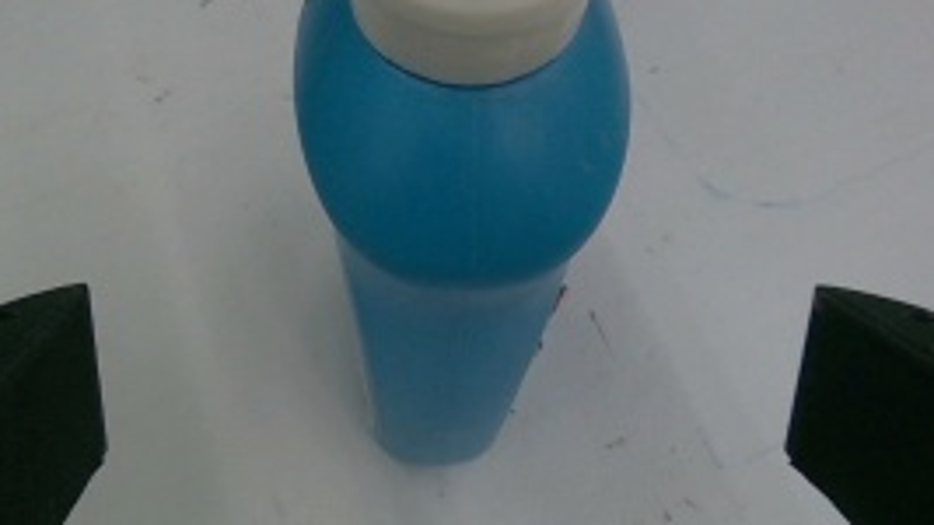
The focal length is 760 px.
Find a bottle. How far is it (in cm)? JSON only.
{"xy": [463, 110], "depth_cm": 9.9}
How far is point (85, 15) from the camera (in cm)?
33.2
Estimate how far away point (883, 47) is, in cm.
30.9
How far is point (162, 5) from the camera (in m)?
0.33
